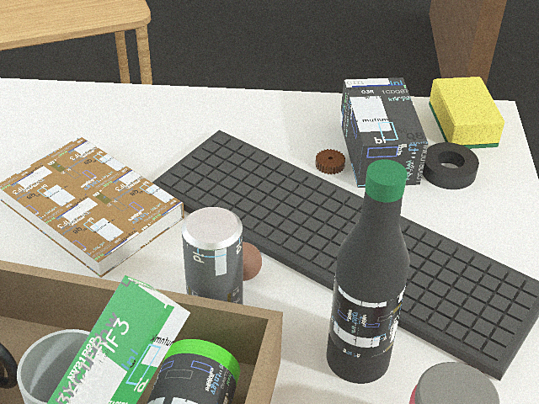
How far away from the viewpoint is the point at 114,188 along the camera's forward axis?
0.882m

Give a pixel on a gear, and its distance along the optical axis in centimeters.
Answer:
[330, 162], 94.4 centimeters

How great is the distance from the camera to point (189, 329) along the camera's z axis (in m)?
0.721

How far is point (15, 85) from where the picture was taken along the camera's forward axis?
3.499 ft

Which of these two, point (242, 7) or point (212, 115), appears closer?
point (212, 115)

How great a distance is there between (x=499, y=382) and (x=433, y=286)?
4.49 inches

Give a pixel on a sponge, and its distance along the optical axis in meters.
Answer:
(466, 112), 0.972 meters

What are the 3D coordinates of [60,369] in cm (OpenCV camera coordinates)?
(-18.2, 14.6, 68.7)

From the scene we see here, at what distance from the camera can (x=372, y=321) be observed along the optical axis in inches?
26.24

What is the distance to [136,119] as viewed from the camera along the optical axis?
1017 millimetres

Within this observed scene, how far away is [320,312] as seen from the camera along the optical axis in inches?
31.05

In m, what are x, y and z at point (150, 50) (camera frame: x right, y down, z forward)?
(-0.400, -0.507, 2.654)

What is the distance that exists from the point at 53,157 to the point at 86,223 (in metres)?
0.122

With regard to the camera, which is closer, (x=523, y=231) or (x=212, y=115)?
(x=523, y=231)

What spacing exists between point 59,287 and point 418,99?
560 mm

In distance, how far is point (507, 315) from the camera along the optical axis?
77.3 centimetres

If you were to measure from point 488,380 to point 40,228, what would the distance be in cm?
50.0

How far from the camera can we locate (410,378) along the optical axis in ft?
2.407

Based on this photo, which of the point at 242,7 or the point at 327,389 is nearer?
the point at 327,389
